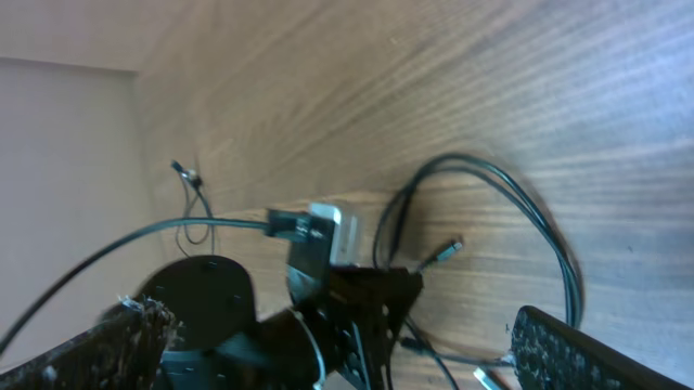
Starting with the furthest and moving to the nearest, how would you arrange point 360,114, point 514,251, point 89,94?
point 89,94
point 360,114
point 514,251

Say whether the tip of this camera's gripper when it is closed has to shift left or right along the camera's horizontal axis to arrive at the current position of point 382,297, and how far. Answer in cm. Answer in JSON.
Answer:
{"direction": "right", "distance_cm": 2.9}

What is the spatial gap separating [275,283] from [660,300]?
1.461 ft

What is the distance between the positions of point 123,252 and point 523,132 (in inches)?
36.60

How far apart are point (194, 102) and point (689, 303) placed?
2.307ft

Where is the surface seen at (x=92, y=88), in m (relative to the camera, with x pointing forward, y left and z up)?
(0.841, 0.607, 0.254)

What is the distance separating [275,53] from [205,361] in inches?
15.76

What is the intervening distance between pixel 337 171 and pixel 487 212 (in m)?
0.177

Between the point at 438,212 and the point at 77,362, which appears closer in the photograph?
the point at 77,362

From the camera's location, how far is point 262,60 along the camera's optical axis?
481 millimetres

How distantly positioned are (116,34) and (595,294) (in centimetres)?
84.5

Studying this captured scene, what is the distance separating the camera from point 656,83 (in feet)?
0.668

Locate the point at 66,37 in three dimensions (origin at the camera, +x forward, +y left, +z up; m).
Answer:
(0.662, 0.527, 0.297)

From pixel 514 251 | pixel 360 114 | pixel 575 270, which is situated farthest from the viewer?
pixel 360 114

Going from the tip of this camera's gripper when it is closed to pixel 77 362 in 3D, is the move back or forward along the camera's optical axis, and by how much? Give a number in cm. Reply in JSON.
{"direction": "back", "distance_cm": 3.1}

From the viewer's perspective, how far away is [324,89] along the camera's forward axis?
403 mm

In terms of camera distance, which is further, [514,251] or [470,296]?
[470,296]

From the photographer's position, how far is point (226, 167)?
1.971ft

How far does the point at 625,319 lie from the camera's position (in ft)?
0.754

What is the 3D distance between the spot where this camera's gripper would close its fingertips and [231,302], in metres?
0.096

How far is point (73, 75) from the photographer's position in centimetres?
81.6

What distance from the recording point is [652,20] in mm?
201

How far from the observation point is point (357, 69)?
1.195 feet

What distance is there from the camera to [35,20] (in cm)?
59.8

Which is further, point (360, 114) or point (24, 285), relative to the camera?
point (24, 285)

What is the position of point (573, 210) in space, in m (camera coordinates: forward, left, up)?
(0.243, -0.160, -0.012)

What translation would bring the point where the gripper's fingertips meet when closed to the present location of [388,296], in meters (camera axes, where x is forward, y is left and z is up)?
(0.184, -0.036, -0.047)
